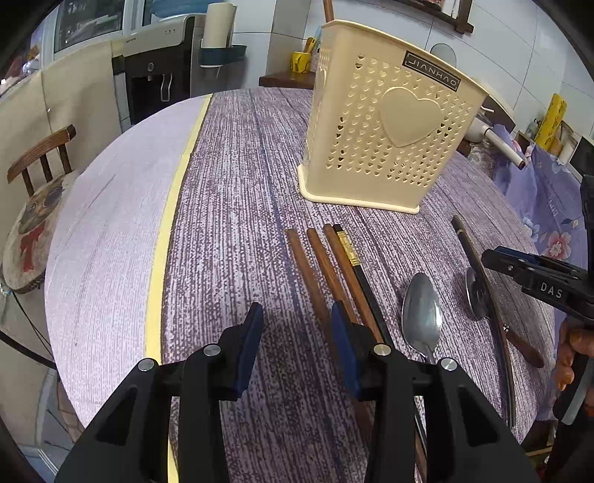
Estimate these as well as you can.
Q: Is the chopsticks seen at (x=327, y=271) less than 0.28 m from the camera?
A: Yes.
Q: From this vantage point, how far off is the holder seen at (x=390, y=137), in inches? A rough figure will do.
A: 6
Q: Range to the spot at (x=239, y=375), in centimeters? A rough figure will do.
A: 6
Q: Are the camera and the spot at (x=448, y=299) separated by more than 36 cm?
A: No.
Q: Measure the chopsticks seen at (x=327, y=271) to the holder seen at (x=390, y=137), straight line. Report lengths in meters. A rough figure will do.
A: 0.11
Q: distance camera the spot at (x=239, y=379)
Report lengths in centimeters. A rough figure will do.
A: 6
